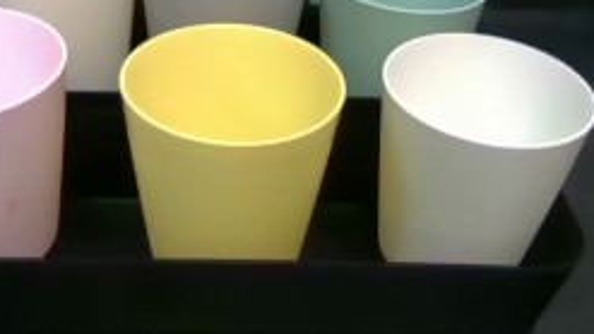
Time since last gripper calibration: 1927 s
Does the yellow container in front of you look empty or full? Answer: The yellow container looks empty.
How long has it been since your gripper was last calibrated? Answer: It has been 1927 s since my gripper was last calibrated.
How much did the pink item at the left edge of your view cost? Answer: I can't tell what it cost from the photo.
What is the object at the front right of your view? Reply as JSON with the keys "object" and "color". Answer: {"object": "cup", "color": "white"}
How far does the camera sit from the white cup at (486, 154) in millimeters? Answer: Somewhere near 264 mm.
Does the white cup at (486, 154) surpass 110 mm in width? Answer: No.
